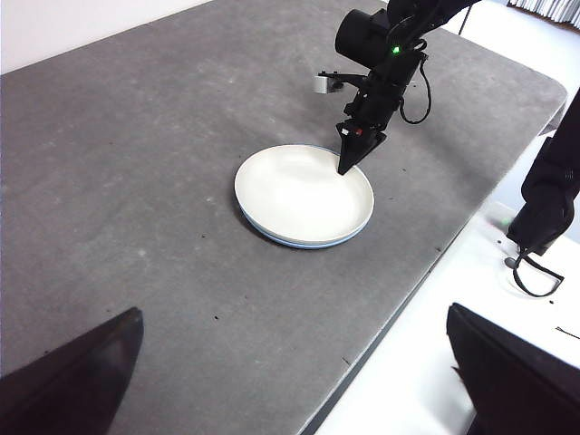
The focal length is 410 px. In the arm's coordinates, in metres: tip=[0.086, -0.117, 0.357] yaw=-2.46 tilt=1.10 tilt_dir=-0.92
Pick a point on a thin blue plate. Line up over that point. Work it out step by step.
Thin blue plate: at (299, 246)
Where the gripper would land: below the picture
Offset right in the picture ≈ 0.023 m
Offset up in the picture ≈ 0.285 m
Picture right, in the arm's axes = (cos(yaw), sin(yaw)) = (cos(-2.46), sin(-2.46)) = (-0.777, -0.630)
Picture up, in the arm's axes = (-sin(yaw), cos(yaw)) = (0.630, -0.777)
Move = offset right * picture right + offset up * picture up = 0.023 * (-0.777, -0.630) + 0.285 * (0.630, -0.777) = (0.162, -0.236) m
Target = tip + move = (0.086, -0.117) + (0.162, -0.236) = (0.248, -0.353) m
Distance to move = sqrt(0.162^2 + (-0.236)^2) = 0.286 m
Lined up already (within 0.02 m)? 0.286 >= 0.02, so no
